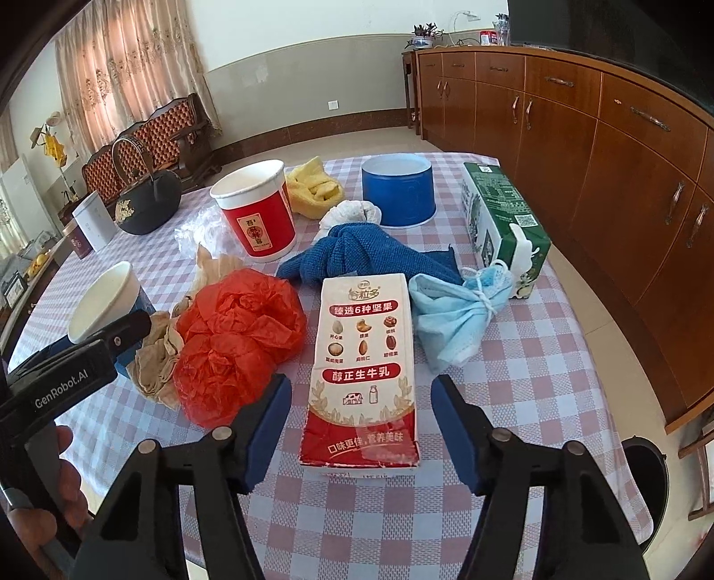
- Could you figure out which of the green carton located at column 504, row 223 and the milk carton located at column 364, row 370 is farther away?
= green carton
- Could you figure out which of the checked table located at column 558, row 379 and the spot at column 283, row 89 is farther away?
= spot at column 283, row 89
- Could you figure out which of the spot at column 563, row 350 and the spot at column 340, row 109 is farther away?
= spot at column 340, row 109
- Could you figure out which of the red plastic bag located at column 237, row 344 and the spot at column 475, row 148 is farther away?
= spot at column 475, row 148
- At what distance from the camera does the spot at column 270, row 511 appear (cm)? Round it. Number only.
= 11
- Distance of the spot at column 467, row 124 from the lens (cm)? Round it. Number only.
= 118
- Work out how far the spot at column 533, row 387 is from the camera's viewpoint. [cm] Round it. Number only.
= 13
